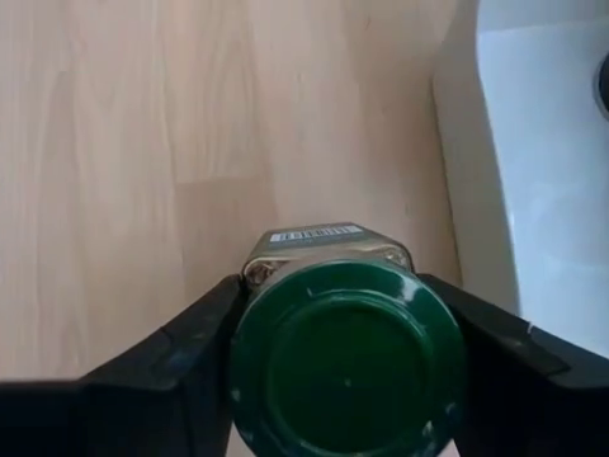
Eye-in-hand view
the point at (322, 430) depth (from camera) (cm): 7.2
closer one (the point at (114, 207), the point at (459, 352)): point at (459, 352)
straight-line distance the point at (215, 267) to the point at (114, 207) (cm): 5.7
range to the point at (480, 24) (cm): 18.4
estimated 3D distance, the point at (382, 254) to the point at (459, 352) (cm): 2.6
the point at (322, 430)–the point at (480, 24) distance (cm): 18.4
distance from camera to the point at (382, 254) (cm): 9.2
